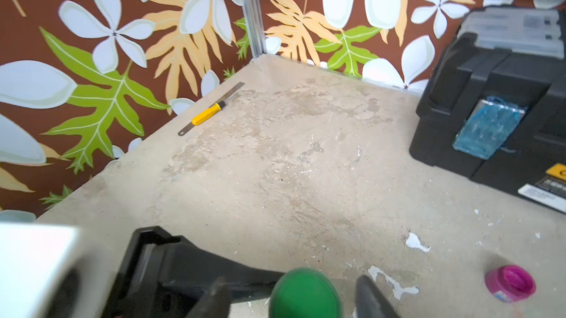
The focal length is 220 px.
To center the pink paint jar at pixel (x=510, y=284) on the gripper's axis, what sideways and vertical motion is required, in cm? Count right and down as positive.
[25.2, 14.0]

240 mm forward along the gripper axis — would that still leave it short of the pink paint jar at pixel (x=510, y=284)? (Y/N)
N

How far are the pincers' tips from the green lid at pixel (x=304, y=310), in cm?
0.9

